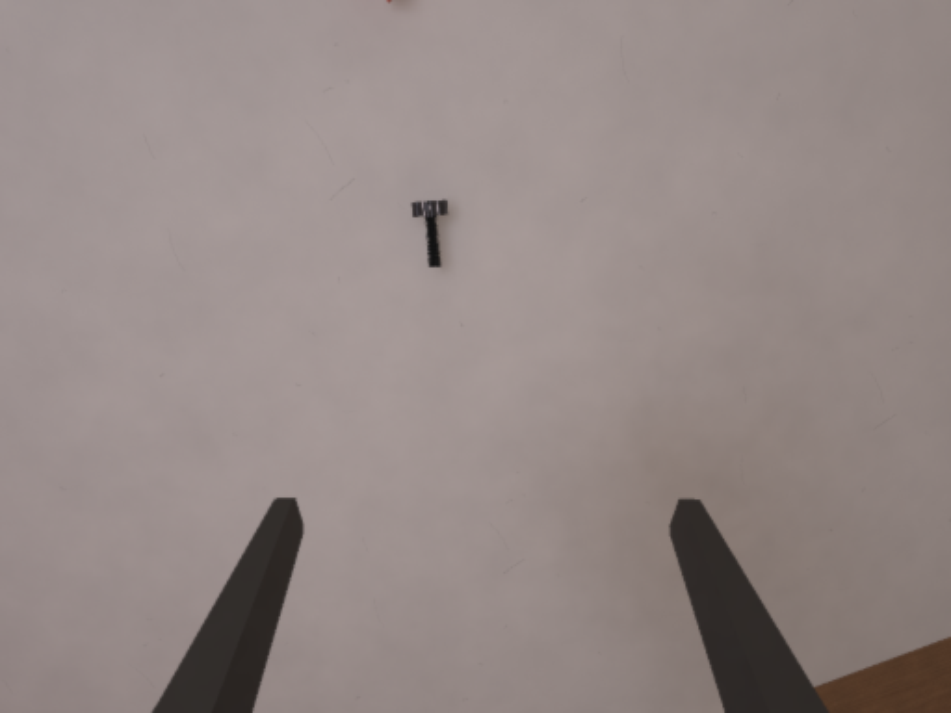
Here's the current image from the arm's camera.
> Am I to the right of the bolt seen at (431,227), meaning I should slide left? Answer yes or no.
yes
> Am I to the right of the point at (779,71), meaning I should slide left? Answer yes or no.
no
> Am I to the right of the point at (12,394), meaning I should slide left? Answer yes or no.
yes
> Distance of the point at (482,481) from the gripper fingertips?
323 millimetres
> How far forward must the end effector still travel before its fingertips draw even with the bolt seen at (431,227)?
269 millimetres
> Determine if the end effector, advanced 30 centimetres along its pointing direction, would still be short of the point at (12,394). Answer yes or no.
no
